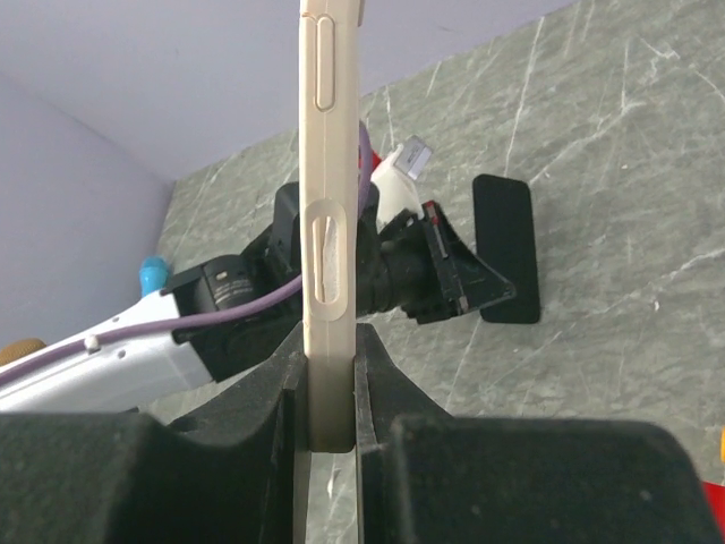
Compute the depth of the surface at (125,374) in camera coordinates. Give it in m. About 0.319 metres
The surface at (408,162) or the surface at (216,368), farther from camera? The surface at (408,162)
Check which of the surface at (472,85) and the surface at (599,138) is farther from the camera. The surface at (472,85)
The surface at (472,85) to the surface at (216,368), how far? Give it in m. About 0.527 metres
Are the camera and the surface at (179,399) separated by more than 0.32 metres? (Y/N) Y
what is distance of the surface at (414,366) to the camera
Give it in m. About 0.547 metres
